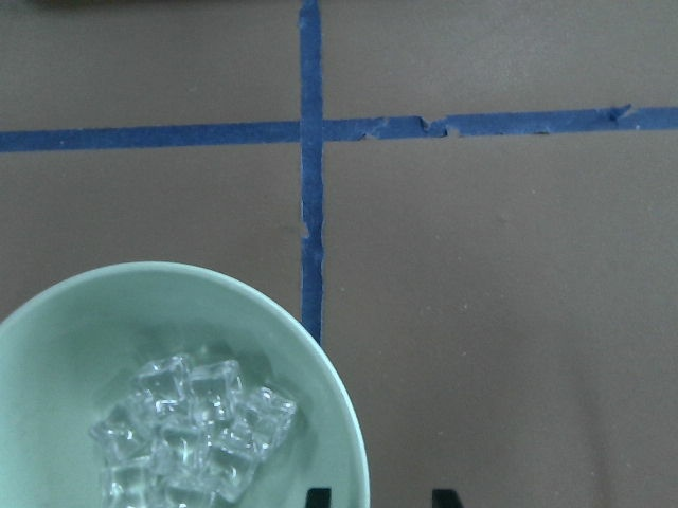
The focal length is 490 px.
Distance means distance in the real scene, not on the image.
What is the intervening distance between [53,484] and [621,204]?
0.822 feet

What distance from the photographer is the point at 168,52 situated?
22.6cm

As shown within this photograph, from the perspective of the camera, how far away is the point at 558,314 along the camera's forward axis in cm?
19.8

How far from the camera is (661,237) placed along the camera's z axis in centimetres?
19.9

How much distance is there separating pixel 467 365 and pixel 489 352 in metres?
0.010

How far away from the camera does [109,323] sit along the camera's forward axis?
0.184 meters

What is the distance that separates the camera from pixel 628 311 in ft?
0.643

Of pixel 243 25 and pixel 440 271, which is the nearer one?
pixel 440 271

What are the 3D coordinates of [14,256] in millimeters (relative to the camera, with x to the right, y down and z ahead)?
(-146, 2, 218)

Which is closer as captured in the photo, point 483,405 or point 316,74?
point 483,405

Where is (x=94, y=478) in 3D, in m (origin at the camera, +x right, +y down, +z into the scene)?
(-0.096, 0.089, 0.192)

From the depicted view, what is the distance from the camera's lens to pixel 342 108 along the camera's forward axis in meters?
0.217

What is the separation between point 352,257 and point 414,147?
55 millimetres

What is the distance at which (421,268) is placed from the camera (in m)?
0.204

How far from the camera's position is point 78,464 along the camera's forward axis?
0.191m

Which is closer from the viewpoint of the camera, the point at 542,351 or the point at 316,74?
the point at 542,351

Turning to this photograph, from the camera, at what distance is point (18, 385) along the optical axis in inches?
6.98

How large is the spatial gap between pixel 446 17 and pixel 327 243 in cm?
11.5

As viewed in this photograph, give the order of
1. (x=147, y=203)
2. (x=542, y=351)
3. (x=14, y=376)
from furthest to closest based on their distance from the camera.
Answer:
(x=147, y=203) > (x=542, y=351) > (x=14, y=376)

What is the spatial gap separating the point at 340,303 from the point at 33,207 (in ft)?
0.478

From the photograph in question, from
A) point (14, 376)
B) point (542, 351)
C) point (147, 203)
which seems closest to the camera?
point (14, 376)

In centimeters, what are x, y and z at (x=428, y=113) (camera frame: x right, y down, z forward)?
(3.8, -6.0, 21.3)

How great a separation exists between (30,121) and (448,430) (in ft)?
0.759
